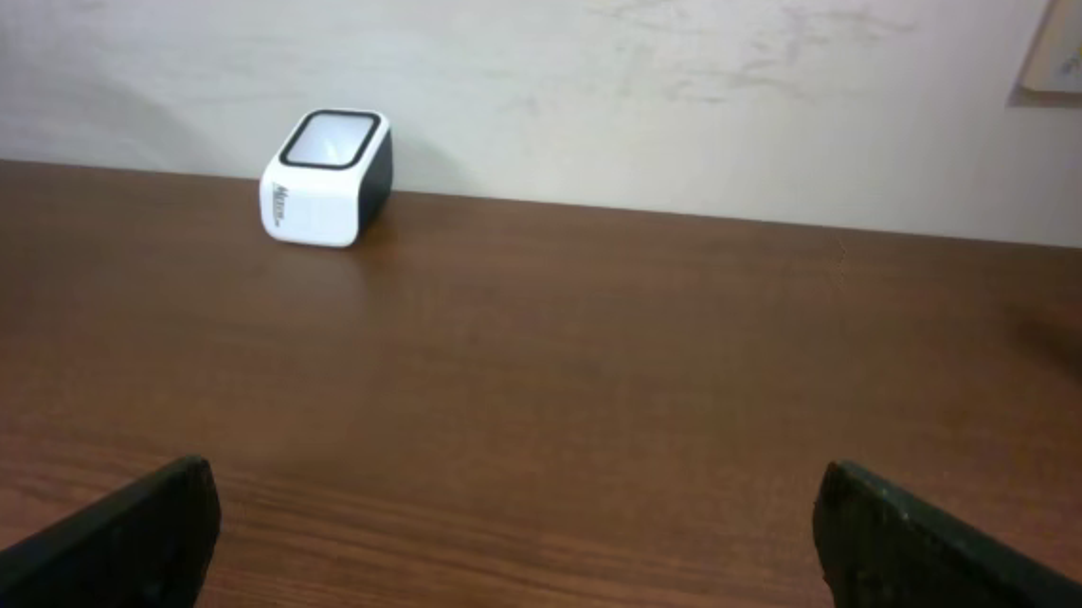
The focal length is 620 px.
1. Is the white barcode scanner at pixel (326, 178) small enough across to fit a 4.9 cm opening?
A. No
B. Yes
A. No
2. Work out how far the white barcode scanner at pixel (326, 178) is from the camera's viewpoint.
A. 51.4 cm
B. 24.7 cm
A. 51.4 cm
